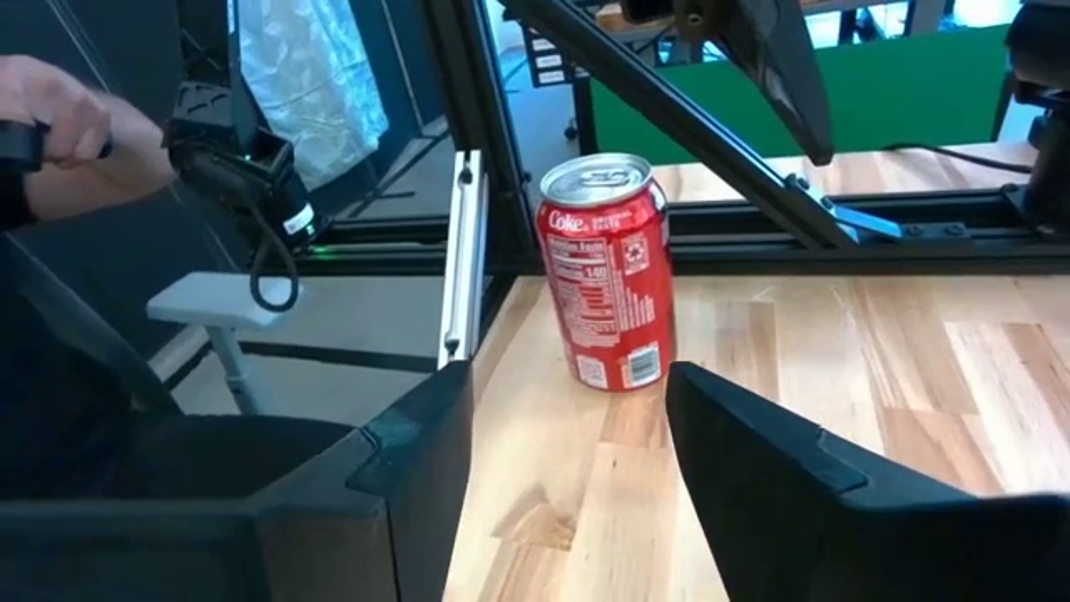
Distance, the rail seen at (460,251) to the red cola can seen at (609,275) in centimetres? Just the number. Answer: 14.4
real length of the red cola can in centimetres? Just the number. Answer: 12.7
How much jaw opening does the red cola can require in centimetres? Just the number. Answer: 6.1
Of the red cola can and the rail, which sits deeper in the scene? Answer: rail
